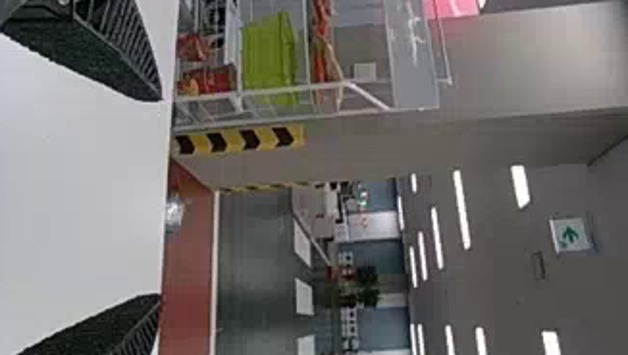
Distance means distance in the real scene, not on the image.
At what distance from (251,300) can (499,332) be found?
10.291 feet

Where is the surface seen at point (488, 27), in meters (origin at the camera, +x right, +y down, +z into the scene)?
(0.998, -0.852, 2.389)

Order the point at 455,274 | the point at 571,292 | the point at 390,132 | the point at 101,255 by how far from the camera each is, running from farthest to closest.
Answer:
the point at 455,274 → the point at 571,292 → the point at 390,132 → the point at 101,255

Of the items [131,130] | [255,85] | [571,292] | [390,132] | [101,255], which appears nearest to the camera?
[101,255]

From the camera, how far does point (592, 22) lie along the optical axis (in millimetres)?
2314

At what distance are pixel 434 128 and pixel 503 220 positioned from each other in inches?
114.66

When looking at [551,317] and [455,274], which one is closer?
[551,317]

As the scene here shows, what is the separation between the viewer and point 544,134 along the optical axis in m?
2.383

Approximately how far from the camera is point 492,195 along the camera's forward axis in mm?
5039

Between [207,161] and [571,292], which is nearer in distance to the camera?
[207,161]

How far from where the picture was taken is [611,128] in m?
2.329

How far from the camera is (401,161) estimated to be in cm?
269.6

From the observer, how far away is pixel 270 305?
4780 millimetres

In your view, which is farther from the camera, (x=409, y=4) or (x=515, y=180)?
(x=515, y=180)

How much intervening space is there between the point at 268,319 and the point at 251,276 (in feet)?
2.845

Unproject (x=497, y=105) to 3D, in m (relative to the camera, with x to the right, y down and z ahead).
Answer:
(0.981, -0.383, 2.211)

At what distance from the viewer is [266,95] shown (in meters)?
1.696

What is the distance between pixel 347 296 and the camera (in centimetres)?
1118.9

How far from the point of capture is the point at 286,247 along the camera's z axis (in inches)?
241.29

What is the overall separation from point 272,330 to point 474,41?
3740mm

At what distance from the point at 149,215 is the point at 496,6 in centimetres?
491.2

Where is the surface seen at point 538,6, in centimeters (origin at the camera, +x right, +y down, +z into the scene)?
(189.9, -144.0, 351.8)

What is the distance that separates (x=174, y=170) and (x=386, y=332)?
10.366m
